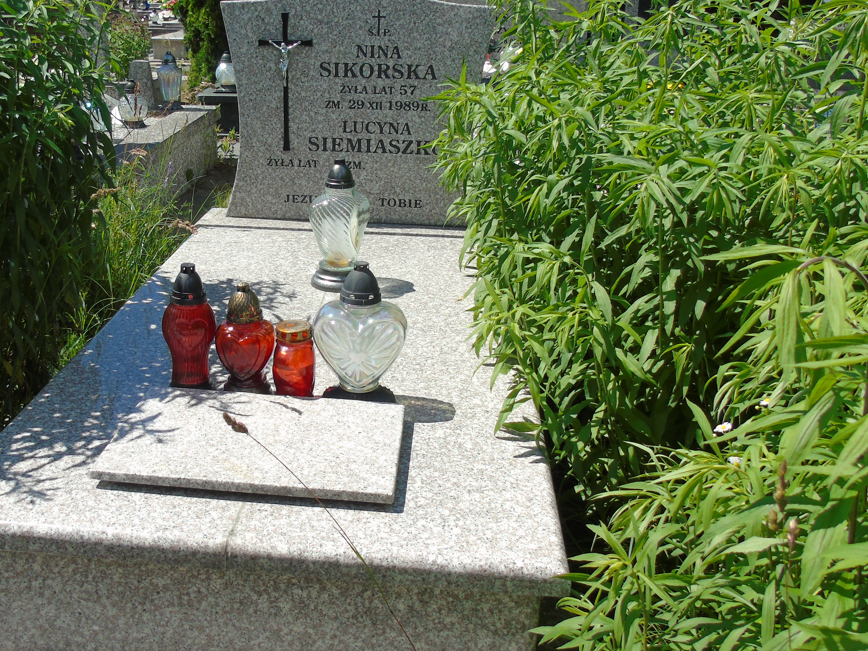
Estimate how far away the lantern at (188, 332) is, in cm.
180.8
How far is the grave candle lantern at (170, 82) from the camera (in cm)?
546.7
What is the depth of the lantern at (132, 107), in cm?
492.1
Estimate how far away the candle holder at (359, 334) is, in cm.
177.3
